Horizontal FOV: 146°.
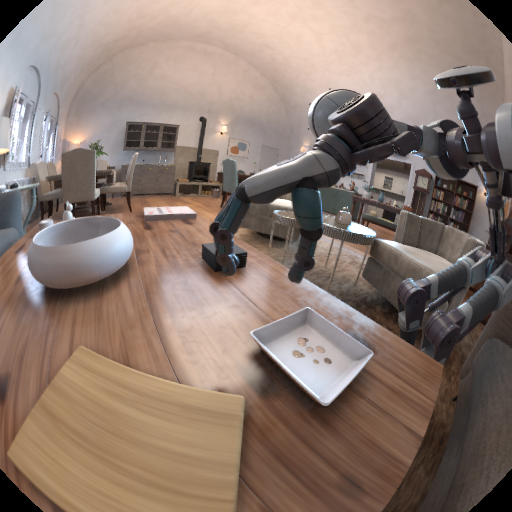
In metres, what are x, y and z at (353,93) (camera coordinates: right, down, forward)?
(0.175, -0.292, 0.246)

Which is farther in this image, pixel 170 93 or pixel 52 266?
pixel 170 93

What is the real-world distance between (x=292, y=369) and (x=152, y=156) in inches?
240.20

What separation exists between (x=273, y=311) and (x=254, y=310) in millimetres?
49

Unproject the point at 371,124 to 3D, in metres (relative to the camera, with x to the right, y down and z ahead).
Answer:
(0.140, -0.160, 0.178)

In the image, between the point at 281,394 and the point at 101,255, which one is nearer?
the point at 281,394

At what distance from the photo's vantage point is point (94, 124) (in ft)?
10.611

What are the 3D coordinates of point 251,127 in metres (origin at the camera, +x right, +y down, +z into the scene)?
(-0.159, -4.530, 6.070)

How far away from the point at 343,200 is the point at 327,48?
181.06 inches

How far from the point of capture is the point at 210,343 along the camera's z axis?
36.3 centimetres

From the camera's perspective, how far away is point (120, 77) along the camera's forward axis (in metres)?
2.966

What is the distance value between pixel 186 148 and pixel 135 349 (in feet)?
20.266

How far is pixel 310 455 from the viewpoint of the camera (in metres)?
0.171

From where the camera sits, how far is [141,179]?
4360 mm

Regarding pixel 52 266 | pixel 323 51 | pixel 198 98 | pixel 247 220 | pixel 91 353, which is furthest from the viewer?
pixel 198 98

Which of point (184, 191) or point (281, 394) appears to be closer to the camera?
point (281, 394)

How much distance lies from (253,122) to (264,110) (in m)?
0.736

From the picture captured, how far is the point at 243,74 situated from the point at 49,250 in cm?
776.2

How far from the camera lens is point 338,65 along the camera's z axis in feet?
11.343

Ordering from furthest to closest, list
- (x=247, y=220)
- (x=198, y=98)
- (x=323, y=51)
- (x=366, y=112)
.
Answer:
(x=198, y=98)
(x=323, y=51)
(x=247, y=220)
(x=366, y=112)

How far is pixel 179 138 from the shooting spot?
4908mm

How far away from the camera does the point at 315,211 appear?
0.217m

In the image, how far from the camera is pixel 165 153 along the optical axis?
15.980 ft
